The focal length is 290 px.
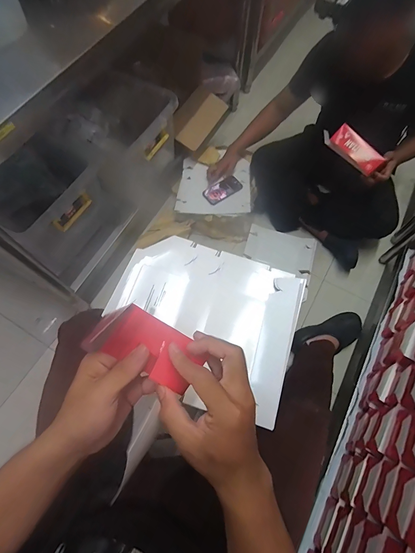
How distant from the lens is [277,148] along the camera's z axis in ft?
4.260

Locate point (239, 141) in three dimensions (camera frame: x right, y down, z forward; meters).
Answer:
(0.136, -0.576, 1.230)

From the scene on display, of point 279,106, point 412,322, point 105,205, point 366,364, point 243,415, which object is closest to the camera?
point 243,415

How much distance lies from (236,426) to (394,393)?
659mm

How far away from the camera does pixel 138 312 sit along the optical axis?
1.001 feet

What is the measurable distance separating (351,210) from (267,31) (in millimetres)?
1181

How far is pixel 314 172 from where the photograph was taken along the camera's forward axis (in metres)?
1.246

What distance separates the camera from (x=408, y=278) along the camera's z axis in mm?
972

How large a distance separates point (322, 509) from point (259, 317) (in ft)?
1.916

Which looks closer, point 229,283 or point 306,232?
point 229,283

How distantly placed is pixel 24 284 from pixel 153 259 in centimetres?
75.7

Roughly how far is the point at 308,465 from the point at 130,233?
984 millimetres

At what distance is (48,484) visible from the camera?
11.25 inches

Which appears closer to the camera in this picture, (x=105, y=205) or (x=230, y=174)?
(x=105, y=205)

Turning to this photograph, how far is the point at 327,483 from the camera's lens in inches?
30.73

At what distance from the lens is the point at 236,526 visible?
28.2 centimetres

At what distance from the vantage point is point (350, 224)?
117.0 centimetres

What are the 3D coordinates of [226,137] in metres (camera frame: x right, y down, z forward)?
(0.105, -0.765, 1.581)

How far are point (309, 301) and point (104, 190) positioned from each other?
0.897 metres

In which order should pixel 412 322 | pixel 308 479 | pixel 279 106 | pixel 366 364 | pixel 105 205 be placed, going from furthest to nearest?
pixel 279 106, pixel 105 205, pixel 366 364, pixel 412 322, pixel 308 479

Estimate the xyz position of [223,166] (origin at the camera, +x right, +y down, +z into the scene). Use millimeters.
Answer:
(67, -463, 1212)

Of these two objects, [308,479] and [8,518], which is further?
[308,479]

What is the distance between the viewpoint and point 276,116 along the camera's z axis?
3.893ft
